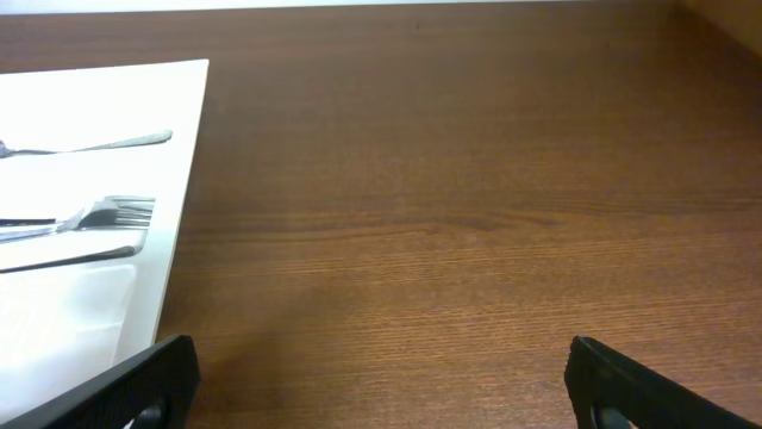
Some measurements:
Relative to the TCP, is the thin metal utensil at (x=151, y=138) off to the right? Write 1 for yes and 0 for no. 0
Relative to the gripper, how far over to the left or right is the fork at (x=120, y=212)? No need to be exact. Reply in plain English. Roughly 20 centimeters left.
Along the approach vector, what's the offset from the TCP to the fork at (x=120, y=212)? No need to be exact. Reply in plain English. Close to 19 centimeters.
